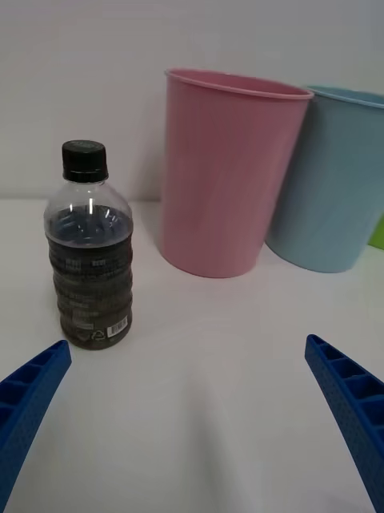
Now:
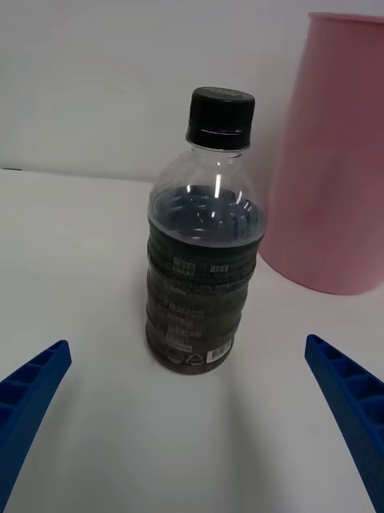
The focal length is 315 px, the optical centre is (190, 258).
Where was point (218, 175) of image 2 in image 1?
[90, 198]
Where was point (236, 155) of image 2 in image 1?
[100, 184]
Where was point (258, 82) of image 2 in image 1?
[149, 112]
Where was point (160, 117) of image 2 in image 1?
hidden
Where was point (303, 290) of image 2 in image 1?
[194, 278]
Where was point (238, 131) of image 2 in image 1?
[97, 170]
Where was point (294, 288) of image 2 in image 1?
[186, 278]
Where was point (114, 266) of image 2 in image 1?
[33, 275]
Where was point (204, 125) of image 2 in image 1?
[72, 168]
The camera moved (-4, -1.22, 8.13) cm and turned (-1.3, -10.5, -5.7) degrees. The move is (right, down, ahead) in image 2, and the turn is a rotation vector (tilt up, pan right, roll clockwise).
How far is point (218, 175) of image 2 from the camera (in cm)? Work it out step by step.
Same point in image 1: (90, 198)
Lens distortion: small
With the camera's turn undone = (90, 198) rotated by (1.3, 10.5, 5.7) degrees = (157, 186)
Shift in x = 157 - 218 = -61 px
Pixels from centre = 157 - 190 = -33 px
Depth = (focal length · move right - pixels from centre · move ahead) / shift = (315 · (-4) - (-33) · 8.13) / (-61) = (-1260 - (-268.29)) / (-61) = -991.71 / (-61) = 16.3 cm
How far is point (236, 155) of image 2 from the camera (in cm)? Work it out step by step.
Same point in image 1: (100, 184)
Lens distortion: small
With the camera's turn undone = (100, 184) rotated by (1.3, 10.5, 5.7) degrees = (167, 173)
Shift in x = 167 - 236 = -69 px
Pixels from centre = 167 - 190 = -23 px
Depth = (focal length · move right - pixels from centre · move ahead) / shift = (315 · (-4) - (-23) · 8.13) / (-69) = (-1260 - (-186.99)) / (-69) = -1073.01 / (-69) = 15.6 cm
